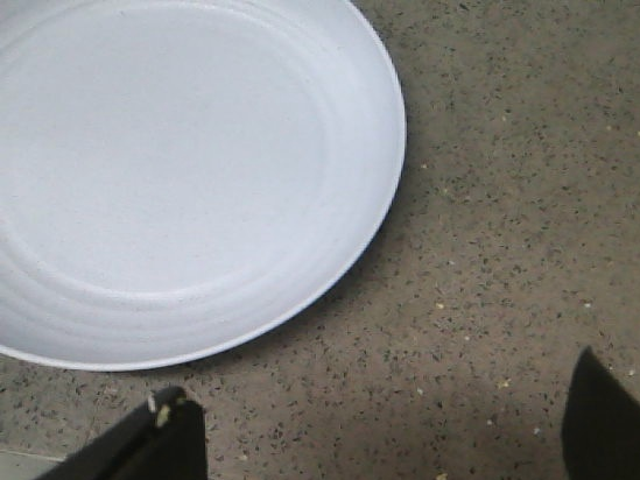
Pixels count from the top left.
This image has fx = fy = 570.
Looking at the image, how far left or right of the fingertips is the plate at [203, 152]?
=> Lining my fingers up with the plate takes a sideways move of 8.4 centimetres to the left.
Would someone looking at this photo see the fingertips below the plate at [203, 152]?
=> Yes.
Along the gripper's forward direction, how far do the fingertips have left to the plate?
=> Depth-wise, along the approach, the plate lies in front of the fingers by 18.1 centimetres.
